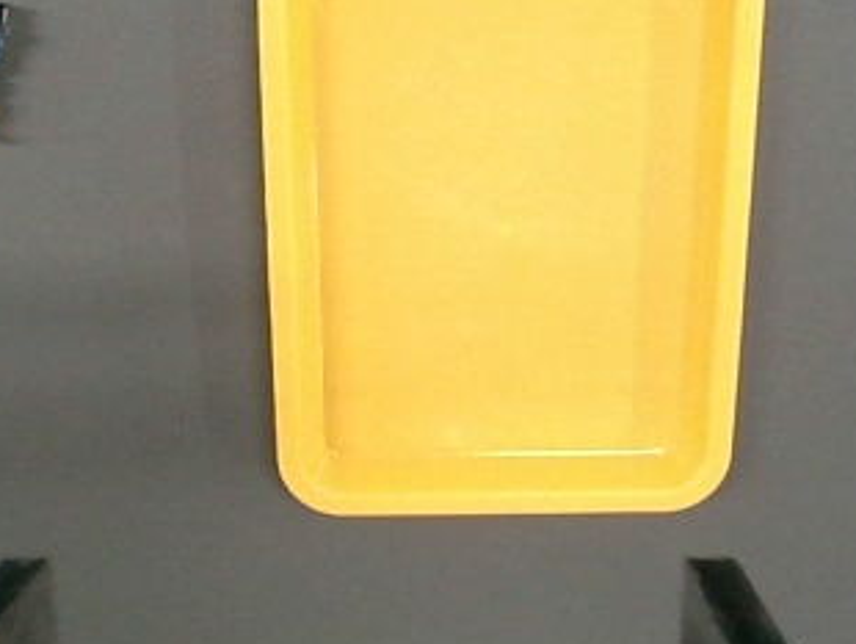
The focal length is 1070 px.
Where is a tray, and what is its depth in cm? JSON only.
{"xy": [512, 111], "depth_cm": 60.0}
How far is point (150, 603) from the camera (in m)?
0.68
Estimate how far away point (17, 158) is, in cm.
60.8
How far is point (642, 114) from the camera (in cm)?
60.1
